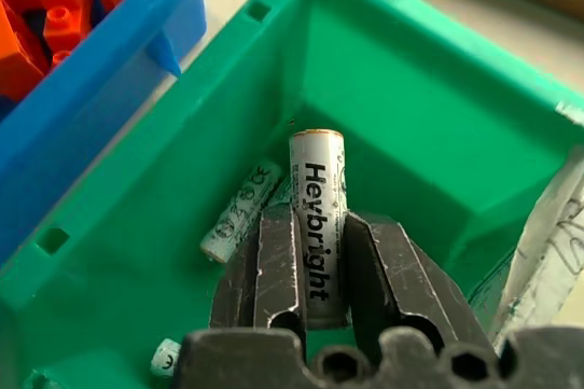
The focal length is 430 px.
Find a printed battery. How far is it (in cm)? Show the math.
Location: (317, 151)
Edge pixels: (316, 129), (324, 327)
Size in pixels = √((324 − 316)² + (327 − 129)²) = 198 px
Physical size ≈ 4.7 cm
Depth = focal length × physical size ÷ size in pixels = 430 × 4.7 ÷ 198 = 10.2 cm
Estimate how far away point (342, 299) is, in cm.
9.8
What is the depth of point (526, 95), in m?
0.12
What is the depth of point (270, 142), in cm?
20.6
